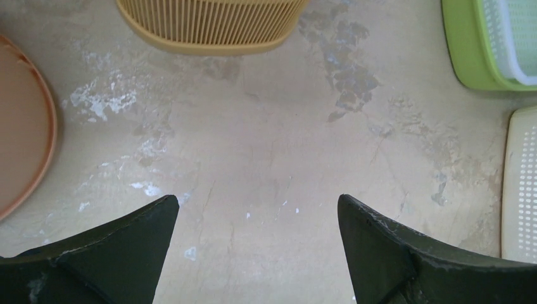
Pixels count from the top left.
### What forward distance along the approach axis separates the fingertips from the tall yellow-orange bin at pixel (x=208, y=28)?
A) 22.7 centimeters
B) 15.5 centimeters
A

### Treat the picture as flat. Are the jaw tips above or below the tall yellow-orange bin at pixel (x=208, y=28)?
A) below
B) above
A

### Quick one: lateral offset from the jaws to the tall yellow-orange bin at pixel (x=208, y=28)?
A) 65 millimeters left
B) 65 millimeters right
A

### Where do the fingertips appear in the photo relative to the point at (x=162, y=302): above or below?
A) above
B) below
A

